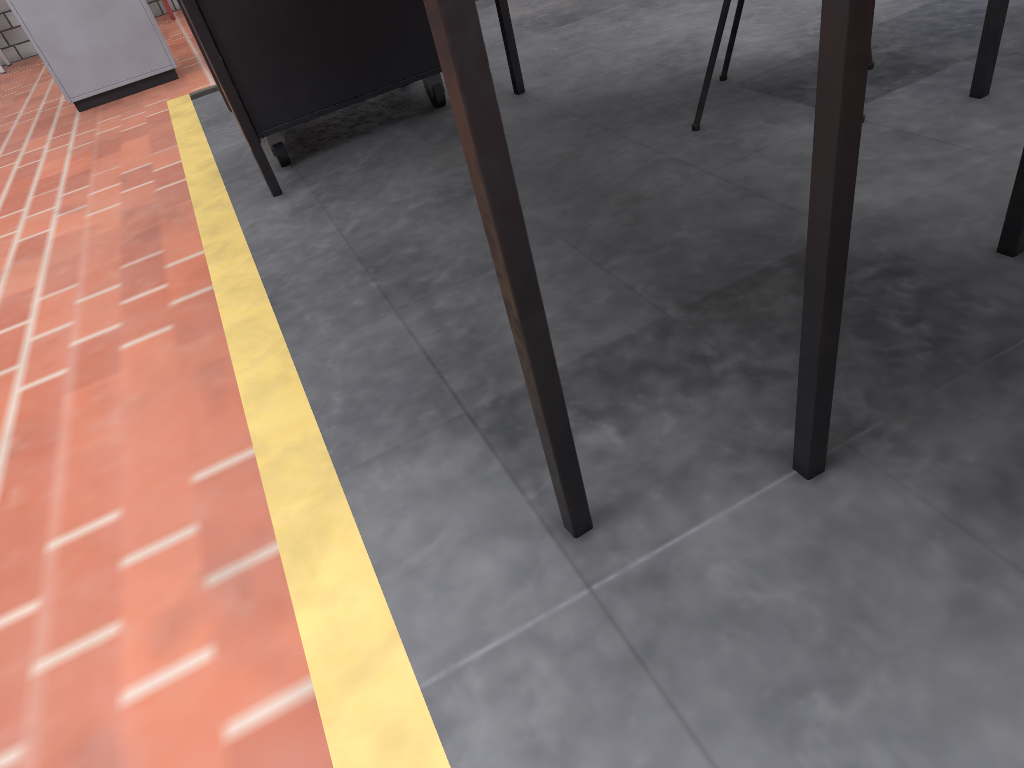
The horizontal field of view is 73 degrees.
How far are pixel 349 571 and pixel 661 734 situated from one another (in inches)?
18.93

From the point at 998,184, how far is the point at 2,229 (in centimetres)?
312.0

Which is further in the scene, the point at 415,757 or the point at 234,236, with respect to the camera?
the point at 234,236

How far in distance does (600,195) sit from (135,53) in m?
3.466

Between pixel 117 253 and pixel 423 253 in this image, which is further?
pixel 117 253

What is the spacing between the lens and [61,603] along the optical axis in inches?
41.92

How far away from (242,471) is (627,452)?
0.672 meters

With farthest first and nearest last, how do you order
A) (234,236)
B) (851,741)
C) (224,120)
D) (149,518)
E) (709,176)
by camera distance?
(224,120)
(234,236)
(709,176)
(149,518)
(851,741)

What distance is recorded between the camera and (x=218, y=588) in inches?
40.13

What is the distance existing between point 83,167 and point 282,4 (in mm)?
1471

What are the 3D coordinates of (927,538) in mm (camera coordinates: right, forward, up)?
(505, 836, -188)

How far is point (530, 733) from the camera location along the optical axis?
0.763 meters

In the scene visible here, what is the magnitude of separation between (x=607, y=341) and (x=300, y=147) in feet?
5.846

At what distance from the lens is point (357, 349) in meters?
1.427

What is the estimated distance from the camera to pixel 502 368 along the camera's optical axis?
1272 millimetres

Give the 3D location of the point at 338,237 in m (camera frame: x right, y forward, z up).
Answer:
(-0.471, 1.867, 0.398)

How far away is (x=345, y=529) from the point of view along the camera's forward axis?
1053mm

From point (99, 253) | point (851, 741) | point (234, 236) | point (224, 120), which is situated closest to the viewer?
point (851, 741)

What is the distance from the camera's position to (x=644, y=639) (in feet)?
2.679

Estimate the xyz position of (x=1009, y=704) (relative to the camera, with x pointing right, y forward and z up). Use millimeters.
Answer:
(494, 684, -319)

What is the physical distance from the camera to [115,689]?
0.924 meters

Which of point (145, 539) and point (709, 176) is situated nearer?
point (145, 539)

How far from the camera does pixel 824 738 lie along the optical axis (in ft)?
2.284
